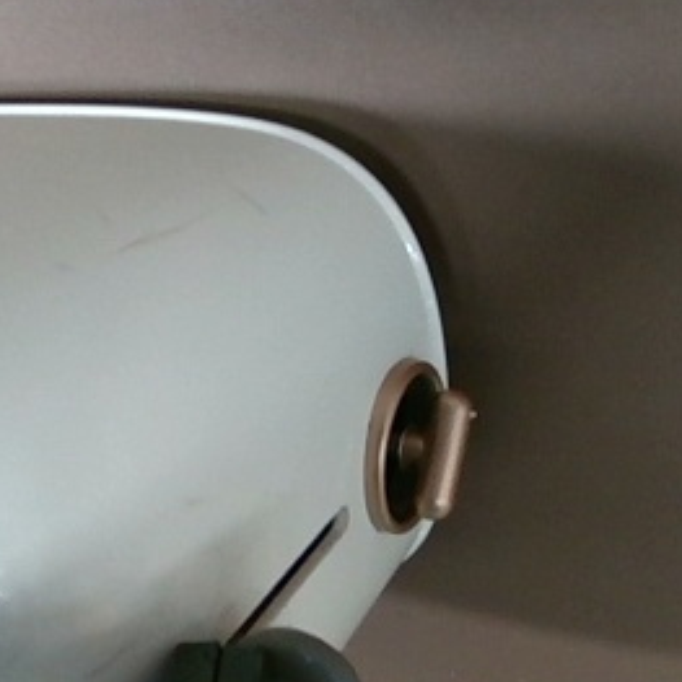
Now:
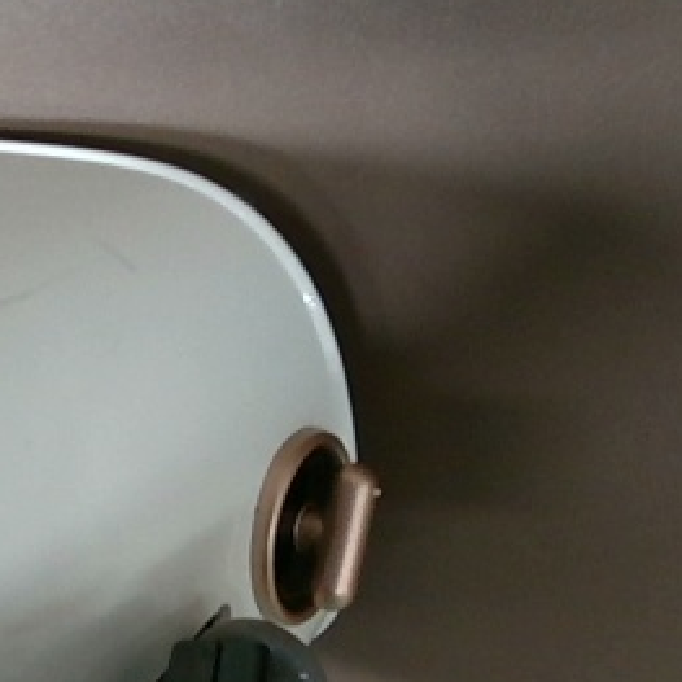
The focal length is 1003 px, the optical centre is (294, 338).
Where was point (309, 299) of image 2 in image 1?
[410, 245]
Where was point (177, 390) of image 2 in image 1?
[312, 321]
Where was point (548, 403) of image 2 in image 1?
[629, 345]
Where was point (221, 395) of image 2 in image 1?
[347, 328]
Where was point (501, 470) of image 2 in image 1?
[582, 408]
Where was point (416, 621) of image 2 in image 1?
[494, 549]
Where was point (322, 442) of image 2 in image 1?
[422, 370]
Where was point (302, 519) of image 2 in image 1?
[405, 440]
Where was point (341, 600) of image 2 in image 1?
[440, 510]
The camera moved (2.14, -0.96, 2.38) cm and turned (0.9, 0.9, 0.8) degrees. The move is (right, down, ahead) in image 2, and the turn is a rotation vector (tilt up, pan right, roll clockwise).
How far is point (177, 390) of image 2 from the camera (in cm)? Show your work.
In image 1: (312, 321)
Lens distortion: small
With the camera's turn undone = (312, 321) rotated by (-0.9, -0.9, -0.8) degrees = (296, 337)
Shift in x = 296 − 177 = 119 px
Pixels from centre = 296 − 294 = 2 px
Depth = (focal length × move right − pixels from centre × move ahead) / shift = (1003 × 2.14 − 2 × 2.38) / 119 = (2146.42 − 4.76) / 119 = 2141.66 / 119 = 18.0 cm
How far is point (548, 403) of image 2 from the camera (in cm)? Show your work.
In image 1: (629, 345)
Lens distortion: small
With the camera's turn undone = (629, 345) rotated by (-0.9, -0.9, -0.8) degrees = (612, 356)
Shift in x = 612 − 548 = 64 px
Pixels from centre = 612 − 294 = 318 px
Depth = (focal length × move right − pixels from centre × move ahead) / shift = (1003 × 2.14 − 318 × 2.38) / 64 = (2146.42 − 756.84) / 64 = 1389.58 / 64 = 21.7 cm
